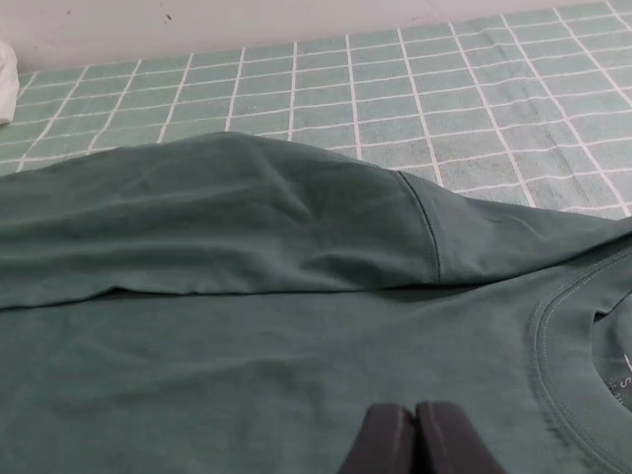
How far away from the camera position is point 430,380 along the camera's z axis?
338 mm

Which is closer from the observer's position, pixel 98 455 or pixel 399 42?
pixel 98 455

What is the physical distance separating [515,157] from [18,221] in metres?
0.301

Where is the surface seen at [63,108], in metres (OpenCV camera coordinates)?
(-0.203, -0.104, 0.677)

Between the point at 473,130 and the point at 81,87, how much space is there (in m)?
0.358

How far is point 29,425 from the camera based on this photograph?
1.163 ft

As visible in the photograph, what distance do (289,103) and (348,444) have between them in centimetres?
35.5

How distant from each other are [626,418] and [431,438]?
22.6cm

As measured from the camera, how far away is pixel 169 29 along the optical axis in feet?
2.456

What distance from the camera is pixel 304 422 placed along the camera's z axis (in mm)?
330

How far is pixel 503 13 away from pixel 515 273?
409 mm

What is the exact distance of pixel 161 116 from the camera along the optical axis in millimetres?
633

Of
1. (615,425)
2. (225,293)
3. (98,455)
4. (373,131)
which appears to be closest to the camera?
(615,425)

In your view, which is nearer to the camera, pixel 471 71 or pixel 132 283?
pixel 132 283

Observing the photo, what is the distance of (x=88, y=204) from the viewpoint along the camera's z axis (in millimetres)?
493

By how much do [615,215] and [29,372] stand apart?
306 millimetres

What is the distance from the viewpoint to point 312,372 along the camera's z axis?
13.99 inches

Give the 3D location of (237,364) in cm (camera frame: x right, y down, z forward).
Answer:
(-3.5, 5.8, 36.7)

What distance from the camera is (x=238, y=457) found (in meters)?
0.320

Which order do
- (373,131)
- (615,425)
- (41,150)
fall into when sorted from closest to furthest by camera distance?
(615,425) < (373,131) < (41,150)

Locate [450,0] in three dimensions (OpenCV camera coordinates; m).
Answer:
(0.121, -0.213, 0.720)

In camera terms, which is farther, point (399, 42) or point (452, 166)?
point (399, 42)

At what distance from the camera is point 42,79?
0.746 meters
